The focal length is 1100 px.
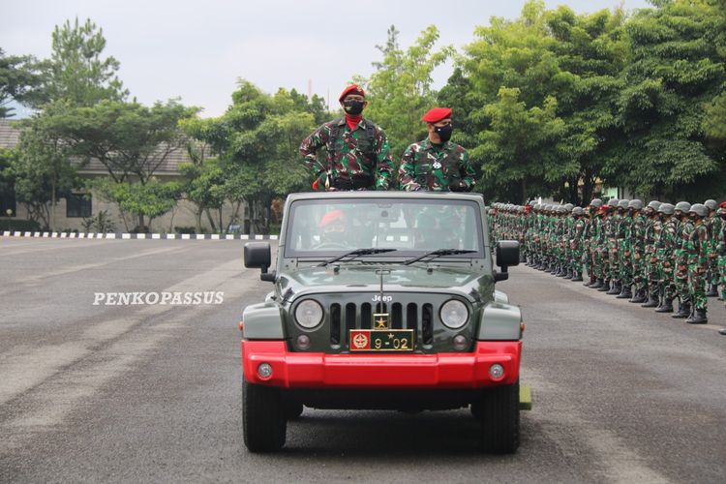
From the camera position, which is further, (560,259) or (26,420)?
(560,259)

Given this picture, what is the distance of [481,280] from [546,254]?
69.7ft

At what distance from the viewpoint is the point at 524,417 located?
8.00 meters

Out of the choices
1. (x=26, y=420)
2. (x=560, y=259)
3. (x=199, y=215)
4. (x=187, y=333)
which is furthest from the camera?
(x=199, y=215)

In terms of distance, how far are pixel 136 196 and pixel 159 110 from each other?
4530mm

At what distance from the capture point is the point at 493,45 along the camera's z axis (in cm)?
4722

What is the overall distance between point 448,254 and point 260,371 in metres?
1.89

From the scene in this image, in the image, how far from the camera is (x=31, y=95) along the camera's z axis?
70688 mm

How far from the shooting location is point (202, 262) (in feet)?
92.5

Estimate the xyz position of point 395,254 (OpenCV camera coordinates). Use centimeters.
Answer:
(23, 8, 768)

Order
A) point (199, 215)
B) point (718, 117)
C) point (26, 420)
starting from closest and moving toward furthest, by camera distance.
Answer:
point (26, 420) < point (718, 117) < point (199, 215)

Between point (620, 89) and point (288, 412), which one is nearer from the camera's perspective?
point (288, 412)

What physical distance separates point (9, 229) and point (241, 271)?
36689 mm

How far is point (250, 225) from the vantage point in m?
58.2

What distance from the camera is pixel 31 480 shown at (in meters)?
6.14

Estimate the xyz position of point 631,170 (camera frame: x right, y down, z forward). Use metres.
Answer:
(9.91, -2.62, 40.44)

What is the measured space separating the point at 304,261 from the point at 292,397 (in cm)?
137

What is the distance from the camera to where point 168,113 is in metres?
54.5

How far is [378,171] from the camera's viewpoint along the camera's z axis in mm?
9969

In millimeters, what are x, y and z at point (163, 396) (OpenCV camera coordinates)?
(-1629, 1258, 8930)

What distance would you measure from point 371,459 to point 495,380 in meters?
0.94

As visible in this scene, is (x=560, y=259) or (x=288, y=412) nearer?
(x=288, y=412)

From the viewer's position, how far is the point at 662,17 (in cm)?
4016
